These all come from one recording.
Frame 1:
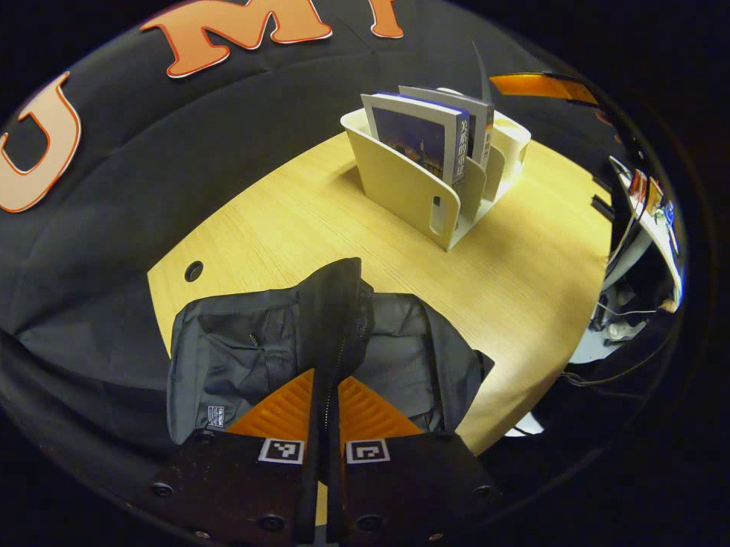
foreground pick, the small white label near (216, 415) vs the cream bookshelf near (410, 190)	the small white label
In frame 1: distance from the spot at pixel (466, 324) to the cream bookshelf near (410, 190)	23 cm
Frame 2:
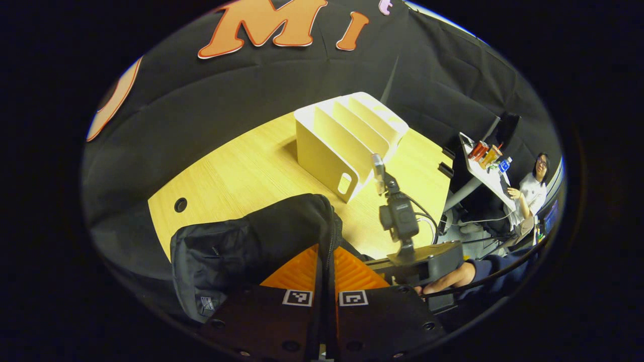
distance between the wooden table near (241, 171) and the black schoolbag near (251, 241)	27 cm
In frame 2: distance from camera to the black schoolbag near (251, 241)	28 cm
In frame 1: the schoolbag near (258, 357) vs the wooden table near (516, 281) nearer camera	the schoolbag
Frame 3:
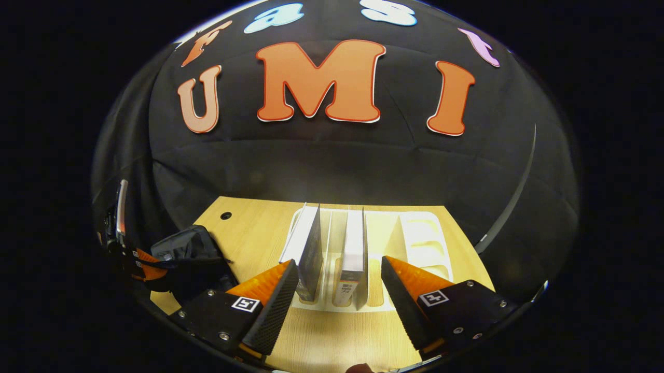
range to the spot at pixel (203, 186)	66 cm
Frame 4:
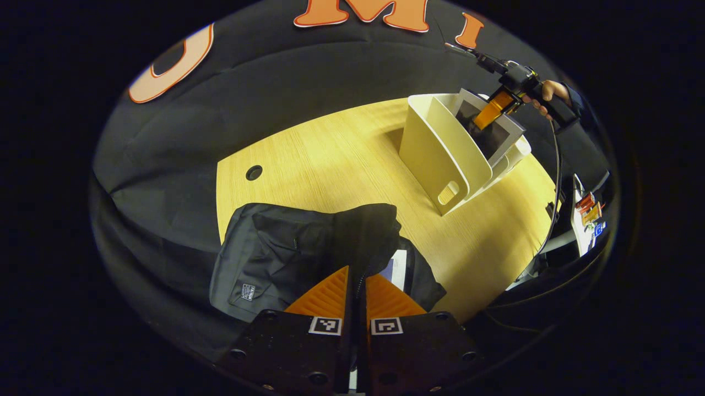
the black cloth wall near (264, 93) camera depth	34 cm
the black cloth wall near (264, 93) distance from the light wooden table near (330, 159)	29 cm
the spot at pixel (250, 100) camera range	34 cm
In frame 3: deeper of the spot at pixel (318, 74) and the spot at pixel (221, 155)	the spot at pixel (221, 155)
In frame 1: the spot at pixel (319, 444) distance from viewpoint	7 cm
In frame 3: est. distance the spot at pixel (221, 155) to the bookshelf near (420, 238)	71 cm
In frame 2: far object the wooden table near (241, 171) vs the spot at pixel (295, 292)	the wooden table near (241, 171)
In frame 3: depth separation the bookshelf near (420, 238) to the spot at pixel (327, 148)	19 cm
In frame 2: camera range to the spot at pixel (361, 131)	45 cm
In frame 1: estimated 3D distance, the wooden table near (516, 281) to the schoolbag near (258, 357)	41 cm
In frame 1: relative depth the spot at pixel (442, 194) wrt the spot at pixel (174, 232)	-16 cm
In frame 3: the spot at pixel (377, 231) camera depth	41 cm
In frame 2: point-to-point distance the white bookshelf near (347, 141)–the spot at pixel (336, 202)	19 cm
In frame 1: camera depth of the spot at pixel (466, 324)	32 cm
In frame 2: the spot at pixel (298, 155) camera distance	46 cm
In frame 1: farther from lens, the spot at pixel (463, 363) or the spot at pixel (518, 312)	the spot at pixel (518, 312)
